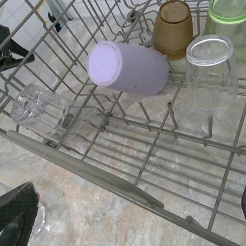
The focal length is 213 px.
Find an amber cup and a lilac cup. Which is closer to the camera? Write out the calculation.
Amber cup: at (173, 30), depth ~ 33.0 cm
Lilac cup: at (130, 67), depth ~ 28.4 cm
Compare the depths: 28.4 < 33.0
Answer: lilac cup
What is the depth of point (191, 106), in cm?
37.5
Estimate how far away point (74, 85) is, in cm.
53.7
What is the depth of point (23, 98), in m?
0.335
